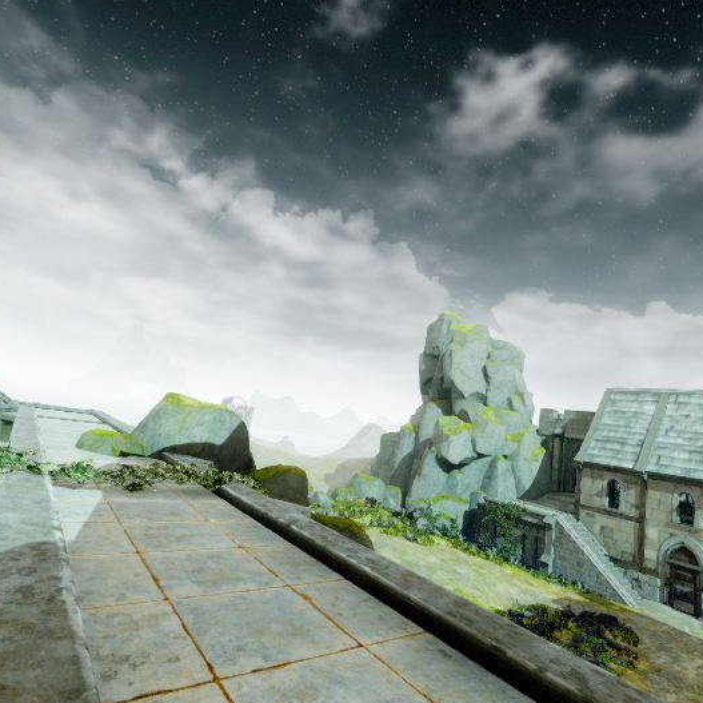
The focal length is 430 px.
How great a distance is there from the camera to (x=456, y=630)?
3.82 metres

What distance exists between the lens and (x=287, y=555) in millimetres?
5705

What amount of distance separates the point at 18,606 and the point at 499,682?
3.68 meters

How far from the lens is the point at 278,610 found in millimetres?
4089

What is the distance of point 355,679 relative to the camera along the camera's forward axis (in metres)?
3.18

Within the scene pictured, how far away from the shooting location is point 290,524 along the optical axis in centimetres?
638

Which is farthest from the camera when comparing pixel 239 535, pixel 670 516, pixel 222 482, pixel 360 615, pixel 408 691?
pixel 670 516

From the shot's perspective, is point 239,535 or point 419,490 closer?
point 239,535

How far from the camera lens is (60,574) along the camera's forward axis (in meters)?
3.60

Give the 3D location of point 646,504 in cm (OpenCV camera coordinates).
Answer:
(1858, 975, 2707)

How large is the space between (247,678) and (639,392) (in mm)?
36721

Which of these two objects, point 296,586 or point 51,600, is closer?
point 51,600

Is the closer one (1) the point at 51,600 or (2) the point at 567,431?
(1) the point at 51,600

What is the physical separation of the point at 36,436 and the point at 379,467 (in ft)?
183

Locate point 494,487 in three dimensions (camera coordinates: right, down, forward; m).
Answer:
(11.59, 11.16, 34.80)

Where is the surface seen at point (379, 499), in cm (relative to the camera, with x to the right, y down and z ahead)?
(235, 1256, 3595)

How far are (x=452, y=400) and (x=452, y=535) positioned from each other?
1285cm

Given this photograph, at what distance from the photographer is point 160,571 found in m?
4.55

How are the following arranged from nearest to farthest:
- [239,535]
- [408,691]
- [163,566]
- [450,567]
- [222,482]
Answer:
[408,691]
[163,566]
[239,535]
[222,482]
[450,567]

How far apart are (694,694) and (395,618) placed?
19.3 meters

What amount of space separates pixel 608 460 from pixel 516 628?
99.2 ft

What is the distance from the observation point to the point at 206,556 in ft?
17.0

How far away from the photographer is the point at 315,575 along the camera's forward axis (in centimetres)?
514
